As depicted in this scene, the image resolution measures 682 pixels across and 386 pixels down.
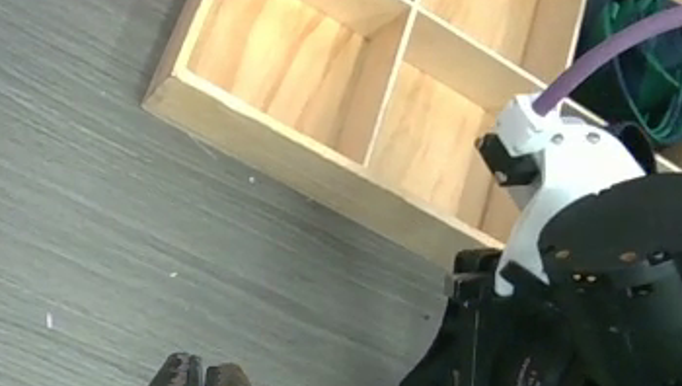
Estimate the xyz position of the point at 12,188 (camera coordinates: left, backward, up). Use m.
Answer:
(0.162, -0.398, 0.003)

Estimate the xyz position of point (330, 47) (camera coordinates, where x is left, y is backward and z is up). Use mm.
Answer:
(8, -513, 85)

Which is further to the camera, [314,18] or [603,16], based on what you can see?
[603,16]

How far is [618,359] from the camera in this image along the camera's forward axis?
0.269 metres

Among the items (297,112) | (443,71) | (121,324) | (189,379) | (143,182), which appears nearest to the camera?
(189,379)

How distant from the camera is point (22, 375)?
0.376 meters

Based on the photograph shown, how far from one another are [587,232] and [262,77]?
255 millimetres

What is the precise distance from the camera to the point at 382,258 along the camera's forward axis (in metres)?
0.497

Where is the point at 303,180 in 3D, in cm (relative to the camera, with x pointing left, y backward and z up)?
(2.2, -46.7, 0.6)

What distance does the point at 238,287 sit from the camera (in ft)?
1.463

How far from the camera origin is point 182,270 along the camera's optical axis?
0.432m

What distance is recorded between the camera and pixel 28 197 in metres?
0.401

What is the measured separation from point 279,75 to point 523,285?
0.202m

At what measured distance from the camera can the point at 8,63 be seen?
415mm

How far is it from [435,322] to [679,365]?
24.8cm

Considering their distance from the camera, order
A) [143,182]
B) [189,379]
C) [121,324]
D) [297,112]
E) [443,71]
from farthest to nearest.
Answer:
[443,71] > [297,112] > [143,182] > [121,324] > [189,379]

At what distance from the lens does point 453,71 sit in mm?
536

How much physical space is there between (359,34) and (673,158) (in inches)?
8.66

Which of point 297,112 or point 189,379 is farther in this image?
point 297,112

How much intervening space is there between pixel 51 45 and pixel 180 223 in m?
0.114

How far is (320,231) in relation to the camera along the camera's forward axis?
48.0 cm

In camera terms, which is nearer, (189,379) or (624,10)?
(189,379)

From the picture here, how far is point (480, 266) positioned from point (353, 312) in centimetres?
12.2
